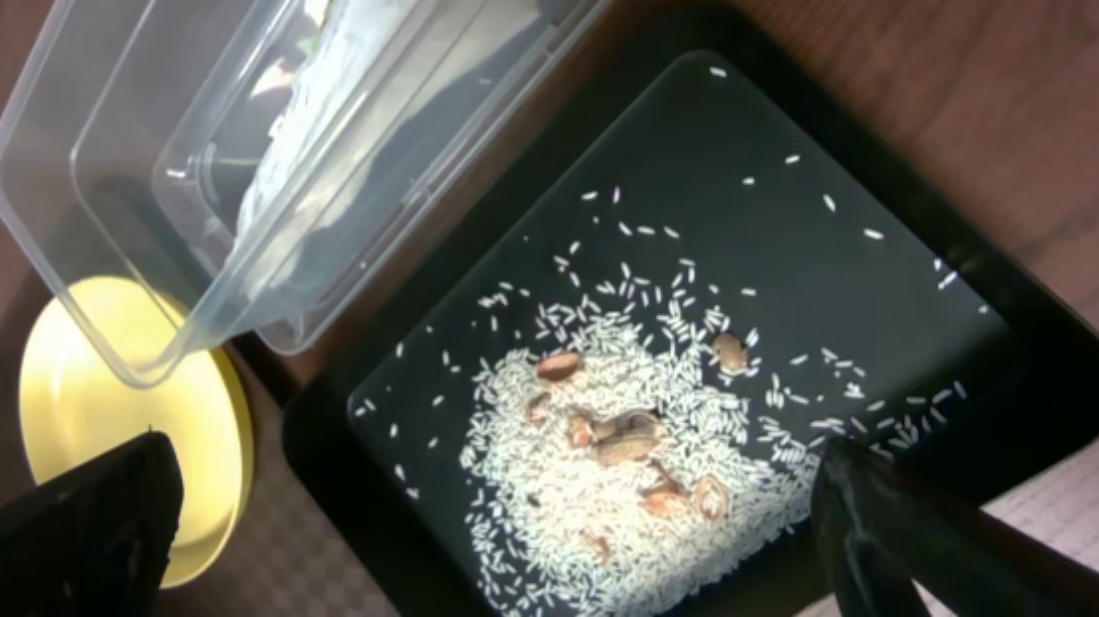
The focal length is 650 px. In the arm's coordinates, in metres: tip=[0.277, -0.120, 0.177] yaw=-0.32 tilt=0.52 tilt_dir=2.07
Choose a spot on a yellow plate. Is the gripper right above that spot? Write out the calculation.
Yellow plate: pixel (86, 411)
Going straight down, the gripper lands at: (663, 306)
Error right in the image ≈ -0.358 m
Error up in the image ≈ -0.091 m
Image right, in the arm's axes = (cos(yaw), sin(yaw)) = (cos(-0.32), sin(-0.32)) = (0.949, -0.315)
Image up, in the arm's axes = (-sin(yaw), cos(yaw)) = (0.315, 0.949)
Move = error right · image right + error up · image up = -0.358 · (0.949, -0.315) + (-0.091) · (0.315, 0.949) = (-0.368, 0.026) m
Goal = tip + move = (0.277, -0.120) + (-0.368, 0.026) = (-0.091, -0.094) m
Length of the move = √((-0.368)² + 0.026²) = 0.369 m
Lined up (within 0.02 m)? 0.369 ≥ 0.02, so no
